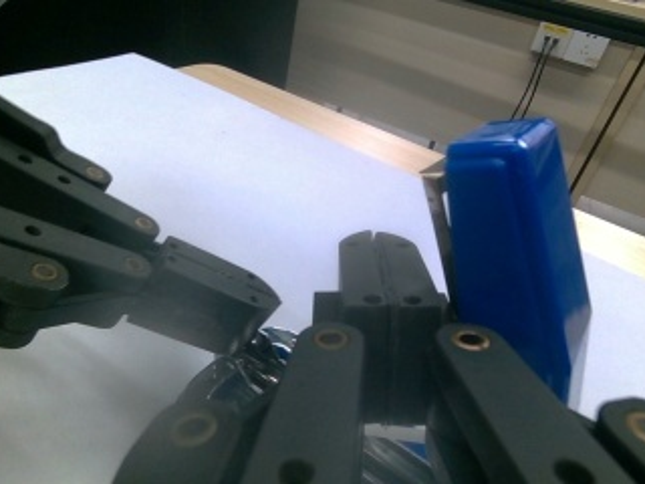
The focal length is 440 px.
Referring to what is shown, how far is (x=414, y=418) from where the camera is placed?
0.077 m

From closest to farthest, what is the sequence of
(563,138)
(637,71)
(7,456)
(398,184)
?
(7,456) < (398,184) < (637,71) < (563,138)

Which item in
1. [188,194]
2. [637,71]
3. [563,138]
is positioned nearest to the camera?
[188,194]

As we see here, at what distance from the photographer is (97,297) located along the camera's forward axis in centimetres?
10.4

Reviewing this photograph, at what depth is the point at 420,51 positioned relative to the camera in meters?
1.304

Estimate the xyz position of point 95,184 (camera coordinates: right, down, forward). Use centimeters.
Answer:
(-6.4, -1.6, 12.5)

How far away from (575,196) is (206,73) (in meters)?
1.215

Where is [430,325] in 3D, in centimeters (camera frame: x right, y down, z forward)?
(1.9, 1.5, 7.6)

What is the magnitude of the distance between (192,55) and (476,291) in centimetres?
97.5

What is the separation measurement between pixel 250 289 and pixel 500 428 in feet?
0.305

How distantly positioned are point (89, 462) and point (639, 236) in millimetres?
385

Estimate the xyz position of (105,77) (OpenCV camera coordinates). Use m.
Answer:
(-0.189, -0.144, 0.386)

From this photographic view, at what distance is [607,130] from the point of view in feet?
3.849

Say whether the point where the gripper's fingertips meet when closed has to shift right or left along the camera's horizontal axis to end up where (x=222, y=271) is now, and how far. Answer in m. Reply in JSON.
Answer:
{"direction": "left", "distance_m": 0.042}

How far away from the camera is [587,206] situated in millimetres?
1297

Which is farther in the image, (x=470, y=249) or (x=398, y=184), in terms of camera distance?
(x=398, y=184)

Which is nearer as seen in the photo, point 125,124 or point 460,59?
point 125,124

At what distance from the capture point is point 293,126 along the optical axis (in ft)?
1.173

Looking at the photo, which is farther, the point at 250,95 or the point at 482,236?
the point at 250,95

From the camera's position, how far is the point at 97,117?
12.77 inches

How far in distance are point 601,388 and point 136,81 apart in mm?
404

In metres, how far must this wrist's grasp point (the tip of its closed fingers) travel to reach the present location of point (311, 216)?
0.152

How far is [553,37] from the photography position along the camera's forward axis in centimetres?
112.0

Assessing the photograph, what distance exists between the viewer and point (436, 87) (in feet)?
4.362

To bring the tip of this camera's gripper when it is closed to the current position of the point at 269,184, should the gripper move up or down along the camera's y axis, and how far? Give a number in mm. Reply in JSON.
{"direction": "up", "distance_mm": 43}

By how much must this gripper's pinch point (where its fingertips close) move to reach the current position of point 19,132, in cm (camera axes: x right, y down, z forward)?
(-9.0, -3.5, 0.2)

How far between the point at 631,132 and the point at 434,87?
555 millimetres
